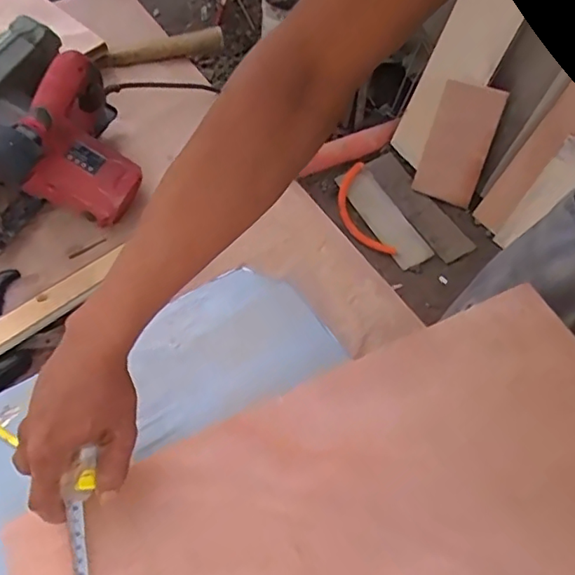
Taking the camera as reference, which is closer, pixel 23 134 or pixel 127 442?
pixel 127 442

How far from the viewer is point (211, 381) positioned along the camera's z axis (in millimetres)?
561

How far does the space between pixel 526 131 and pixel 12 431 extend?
125.9 centimetres

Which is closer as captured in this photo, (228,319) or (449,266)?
(228,319)

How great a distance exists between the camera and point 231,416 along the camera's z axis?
51.7 cm

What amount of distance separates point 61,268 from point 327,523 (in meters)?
0.447

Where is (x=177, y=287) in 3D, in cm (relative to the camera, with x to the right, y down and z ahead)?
(-8.1, 0.0, 40.4)

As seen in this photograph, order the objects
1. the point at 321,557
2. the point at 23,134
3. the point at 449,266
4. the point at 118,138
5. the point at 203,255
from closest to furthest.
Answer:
the point at 203,255, the point at 321,557, the point at 23,134, the point at 118,138, the point at 449,266

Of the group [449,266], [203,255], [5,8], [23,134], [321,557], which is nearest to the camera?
[203,255]

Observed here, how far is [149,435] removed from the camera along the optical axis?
0.525 m

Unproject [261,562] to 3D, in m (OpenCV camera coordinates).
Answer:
(-0.021, 0.222, 0.442)

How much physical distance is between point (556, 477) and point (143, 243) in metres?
0.409

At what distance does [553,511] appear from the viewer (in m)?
0.474

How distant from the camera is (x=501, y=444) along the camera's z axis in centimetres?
50.3

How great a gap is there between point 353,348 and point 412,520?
0.651 feet

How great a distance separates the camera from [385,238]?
1.437 metres

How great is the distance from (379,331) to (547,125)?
0.930 meters

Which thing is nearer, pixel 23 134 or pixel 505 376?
pixel 505 376

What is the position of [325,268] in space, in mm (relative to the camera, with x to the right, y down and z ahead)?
(46, -23, 670)

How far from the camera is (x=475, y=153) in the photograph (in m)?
1.405

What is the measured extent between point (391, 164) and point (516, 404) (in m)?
1.110

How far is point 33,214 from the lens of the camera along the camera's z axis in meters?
0.703

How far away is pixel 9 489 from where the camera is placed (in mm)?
509
